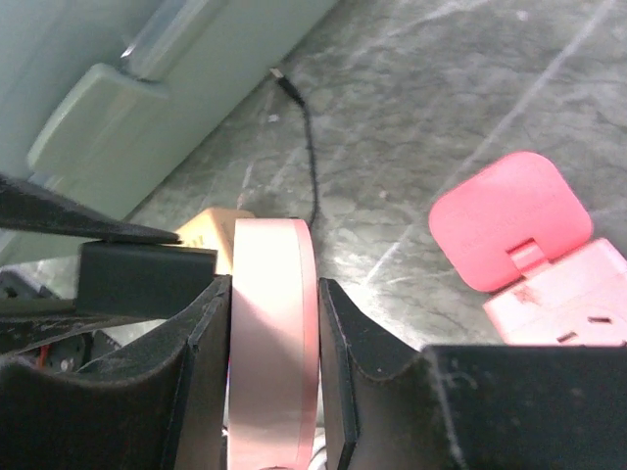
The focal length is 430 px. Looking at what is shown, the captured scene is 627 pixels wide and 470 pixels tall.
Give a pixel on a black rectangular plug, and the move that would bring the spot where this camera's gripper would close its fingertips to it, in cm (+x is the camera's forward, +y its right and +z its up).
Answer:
(143, 277), offset (0.1, -4.9, 0.3)

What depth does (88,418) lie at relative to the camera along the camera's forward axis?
2.02 inches

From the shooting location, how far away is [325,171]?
0.310 m

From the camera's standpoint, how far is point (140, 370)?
74 millimetres

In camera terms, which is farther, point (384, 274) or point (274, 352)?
point (384, 274)

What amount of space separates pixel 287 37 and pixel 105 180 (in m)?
0.175

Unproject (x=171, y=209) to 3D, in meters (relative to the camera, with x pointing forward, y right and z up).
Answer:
(0.387, -0.131, 0.024)

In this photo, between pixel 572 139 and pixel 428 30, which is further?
pixel 428 30

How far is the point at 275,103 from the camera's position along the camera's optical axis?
33.2 cm

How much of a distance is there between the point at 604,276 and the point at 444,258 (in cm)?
9.8

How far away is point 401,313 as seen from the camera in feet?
0.927

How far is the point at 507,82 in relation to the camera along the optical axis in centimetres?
25.3

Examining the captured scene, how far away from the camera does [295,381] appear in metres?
0.134

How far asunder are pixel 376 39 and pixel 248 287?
22.7 cm

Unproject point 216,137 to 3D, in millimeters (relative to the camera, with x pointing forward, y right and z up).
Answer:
(362, -84, 84)

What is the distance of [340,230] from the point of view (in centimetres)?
30.4

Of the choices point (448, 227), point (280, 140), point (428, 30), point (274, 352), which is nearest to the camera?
point (274, 352)

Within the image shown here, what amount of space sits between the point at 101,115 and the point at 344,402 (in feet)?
0.777
